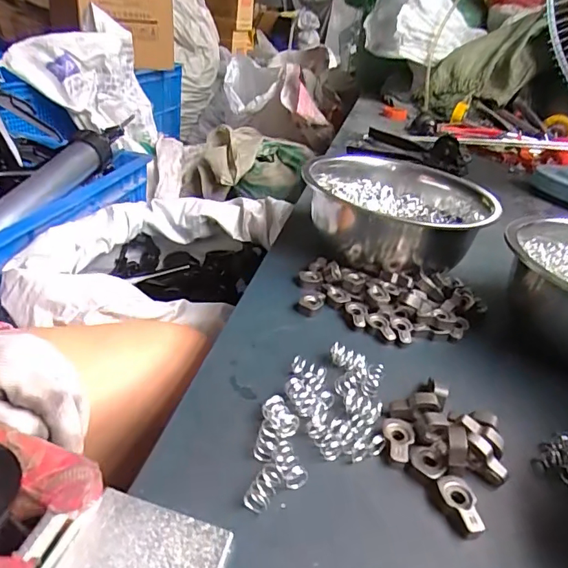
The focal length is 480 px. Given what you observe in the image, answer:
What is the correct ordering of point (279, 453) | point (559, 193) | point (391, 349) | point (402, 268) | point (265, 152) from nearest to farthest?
point (279, 453)
point (391, 349)
point (402, 268)
point (559, 193)
point (265, 152)

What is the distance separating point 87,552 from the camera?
0.194m

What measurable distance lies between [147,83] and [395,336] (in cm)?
181.2

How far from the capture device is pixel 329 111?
1.598 m

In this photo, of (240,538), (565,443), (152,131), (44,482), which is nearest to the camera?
(44,482)

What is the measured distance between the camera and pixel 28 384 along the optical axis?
0.957 ft

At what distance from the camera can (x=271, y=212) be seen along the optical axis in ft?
2.414

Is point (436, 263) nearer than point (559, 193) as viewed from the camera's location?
Yes

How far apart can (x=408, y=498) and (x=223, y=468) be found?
9.6 cm

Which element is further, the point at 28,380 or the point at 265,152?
the point at 265,152

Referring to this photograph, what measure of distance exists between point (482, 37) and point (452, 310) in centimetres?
99.6

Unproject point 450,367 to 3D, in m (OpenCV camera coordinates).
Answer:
(0.123, 0.062, 0.354)

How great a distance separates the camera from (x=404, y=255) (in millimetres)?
421

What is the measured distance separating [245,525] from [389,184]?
394mm

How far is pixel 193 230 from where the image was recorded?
0.775 meters

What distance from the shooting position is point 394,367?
13.17 inches

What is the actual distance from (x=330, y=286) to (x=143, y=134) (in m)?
1.319

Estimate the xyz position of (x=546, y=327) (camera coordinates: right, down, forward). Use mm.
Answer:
(205, 34, 374)

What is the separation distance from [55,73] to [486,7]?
1.228 m

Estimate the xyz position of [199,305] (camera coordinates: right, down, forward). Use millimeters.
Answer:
(-90, 22, 511)

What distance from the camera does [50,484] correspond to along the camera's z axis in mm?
192

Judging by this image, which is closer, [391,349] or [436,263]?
[391,349]

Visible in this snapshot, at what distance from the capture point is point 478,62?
1.098 m
